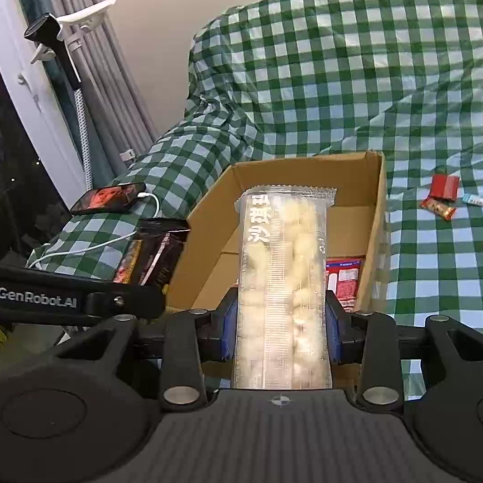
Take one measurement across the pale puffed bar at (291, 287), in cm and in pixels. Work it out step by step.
Real size ≈ 3.4 cm
Edges: (238, 287), (325, 287)
Apparent size = 325 - 238 = 87 px
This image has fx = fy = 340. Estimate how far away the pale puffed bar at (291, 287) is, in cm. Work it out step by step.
Depth = focal length · real size / apparent size = 340 · 3.4 / 87 = 13.3 cm
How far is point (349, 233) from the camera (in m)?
0.53
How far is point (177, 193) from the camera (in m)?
0.62
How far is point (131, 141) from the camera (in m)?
1.09
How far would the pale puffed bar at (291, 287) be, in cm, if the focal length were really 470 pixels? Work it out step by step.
Depth = focal length · real size / apparent size = 470 · 3.4 / 87 = 18.4 cm
